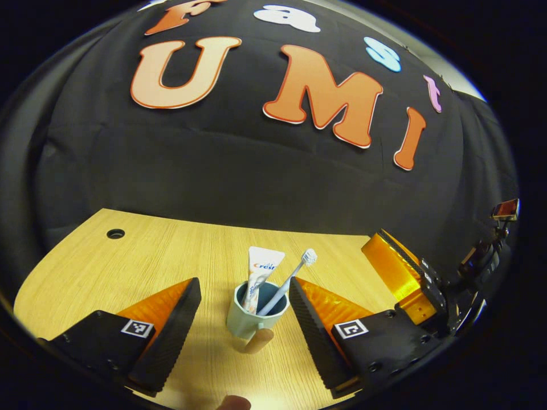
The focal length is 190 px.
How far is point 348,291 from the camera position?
0.44 m

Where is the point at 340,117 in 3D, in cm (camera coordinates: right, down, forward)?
(22.9, -31.8, 50.3)

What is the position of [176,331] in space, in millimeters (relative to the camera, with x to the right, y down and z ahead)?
(-52, 83, 69)

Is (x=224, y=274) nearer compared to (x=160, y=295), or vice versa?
(x=160, y=295)

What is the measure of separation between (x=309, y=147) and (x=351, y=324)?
0.55 meters

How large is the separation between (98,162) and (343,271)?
963 mm

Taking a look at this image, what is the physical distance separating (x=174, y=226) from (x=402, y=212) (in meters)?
1.01

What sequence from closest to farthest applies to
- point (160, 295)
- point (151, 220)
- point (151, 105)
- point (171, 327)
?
1. point (171, 327)
2. point (160, 295)
3. point (151, 105)
4. point (151, 220)

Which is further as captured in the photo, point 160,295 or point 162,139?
point 162,139

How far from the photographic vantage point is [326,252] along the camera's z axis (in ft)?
2.07

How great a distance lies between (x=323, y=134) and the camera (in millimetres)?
530

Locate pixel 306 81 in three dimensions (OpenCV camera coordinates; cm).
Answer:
(12.0, -42.8, 43.4)

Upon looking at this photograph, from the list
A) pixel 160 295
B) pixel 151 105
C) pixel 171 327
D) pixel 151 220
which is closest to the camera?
pixel 171 327

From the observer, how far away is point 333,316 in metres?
0.09

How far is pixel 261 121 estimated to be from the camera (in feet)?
1.57

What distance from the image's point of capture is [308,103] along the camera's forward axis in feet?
1.54

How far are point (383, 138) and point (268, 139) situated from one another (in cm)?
45.1

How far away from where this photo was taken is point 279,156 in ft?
1.77

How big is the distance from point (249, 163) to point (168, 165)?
25.3 cm

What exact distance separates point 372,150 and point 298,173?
1.029ft

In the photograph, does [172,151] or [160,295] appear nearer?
[160,295]

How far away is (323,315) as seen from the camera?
90mm

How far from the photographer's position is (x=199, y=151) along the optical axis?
1.586 ft
